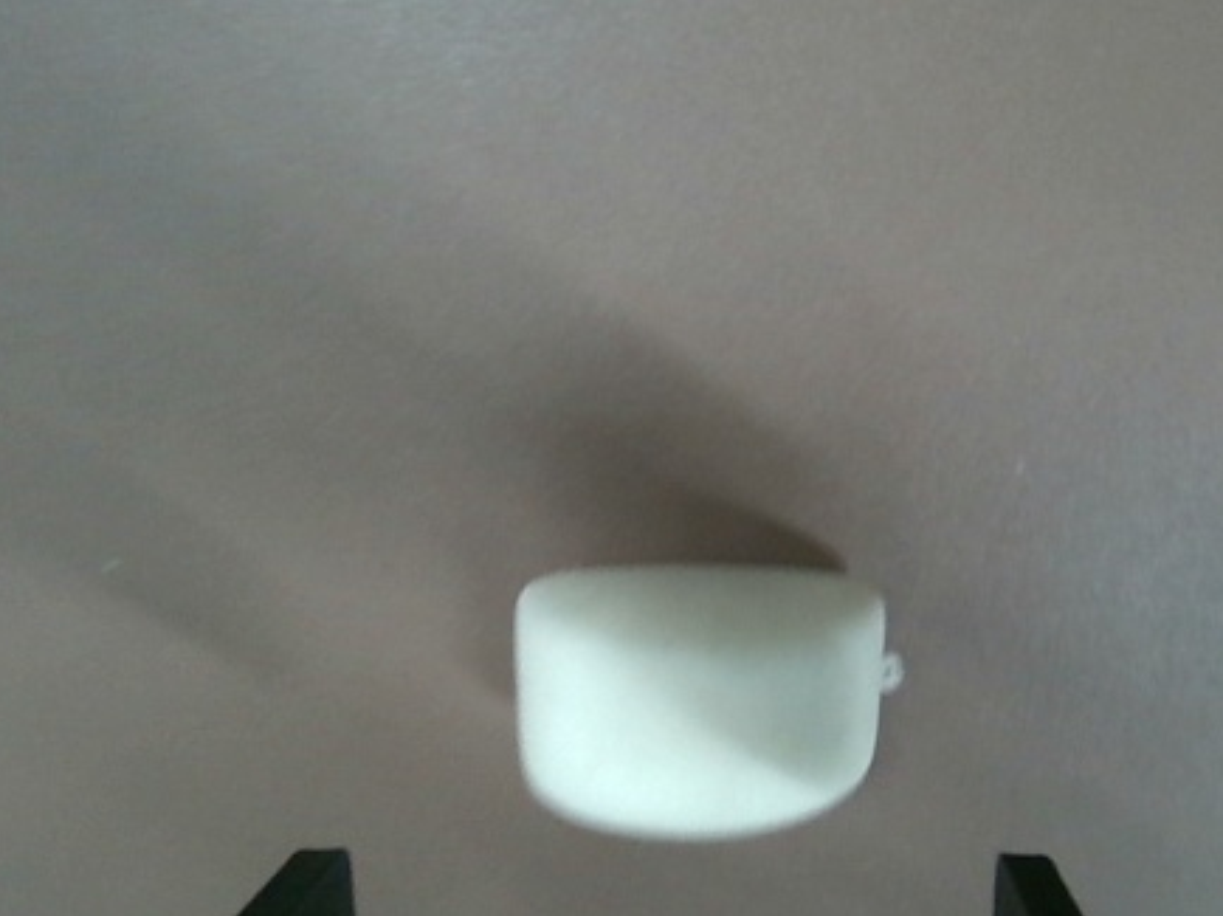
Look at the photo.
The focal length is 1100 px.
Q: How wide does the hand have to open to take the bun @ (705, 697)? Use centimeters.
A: The bun @ (705, 697) is approximately 6.2 centimeters in width.
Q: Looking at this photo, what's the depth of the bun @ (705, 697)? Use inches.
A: Looking through the camera, the bun @ (705, 697) is about 6.9 inches away.
